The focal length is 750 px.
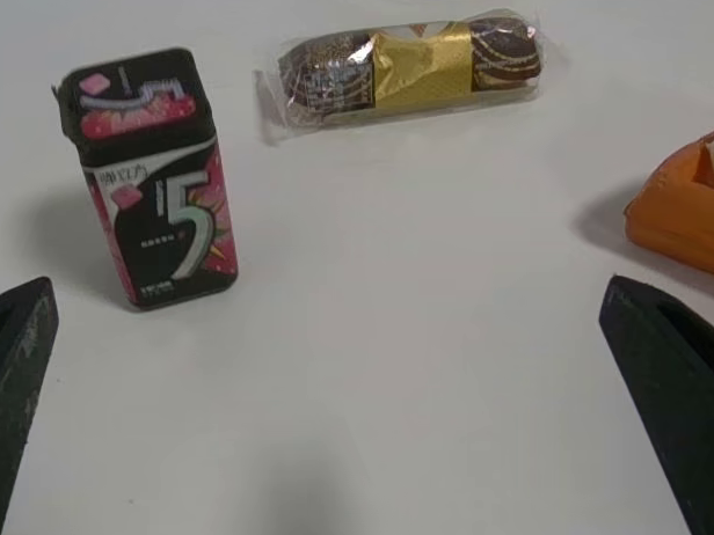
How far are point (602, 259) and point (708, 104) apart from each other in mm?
110

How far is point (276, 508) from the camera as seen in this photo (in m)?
0.220

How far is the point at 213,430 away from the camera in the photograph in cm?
23.6

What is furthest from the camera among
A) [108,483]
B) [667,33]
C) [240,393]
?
[667,33]

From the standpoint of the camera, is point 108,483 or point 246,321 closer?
point 108,483

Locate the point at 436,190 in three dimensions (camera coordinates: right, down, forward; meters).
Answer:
(0.031, -0.031, 0.310)

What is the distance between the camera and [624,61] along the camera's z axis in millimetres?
369

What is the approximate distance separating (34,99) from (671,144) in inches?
11.31

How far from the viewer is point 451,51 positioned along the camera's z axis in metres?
0.323

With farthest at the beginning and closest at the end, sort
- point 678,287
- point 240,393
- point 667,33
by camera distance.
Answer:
point 667,33, point 678,287, point 240,393

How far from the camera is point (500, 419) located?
242mm

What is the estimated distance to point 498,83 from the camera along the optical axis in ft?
1.097

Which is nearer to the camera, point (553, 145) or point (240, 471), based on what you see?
point (240, 471)

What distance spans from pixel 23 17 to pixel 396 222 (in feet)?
0.823

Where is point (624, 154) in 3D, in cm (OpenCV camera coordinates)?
(10.8, -4.6, 32.5)

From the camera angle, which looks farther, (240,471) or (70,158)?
(70,158)

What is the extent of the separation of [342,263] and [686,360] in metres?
0.188

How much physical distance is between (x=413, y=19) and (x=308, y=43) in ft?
0.296

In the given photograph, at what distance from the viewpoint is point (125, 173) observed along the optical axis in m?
0.216

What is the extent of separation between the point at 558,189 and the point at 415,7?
146 mm

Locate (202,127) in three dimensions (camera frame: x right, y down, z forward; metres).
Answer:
(-0.045, -0.040, 0.216)

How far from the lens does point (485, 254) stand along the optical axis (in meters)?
0.288

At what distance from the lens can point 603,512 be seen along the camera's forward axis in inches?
8.79
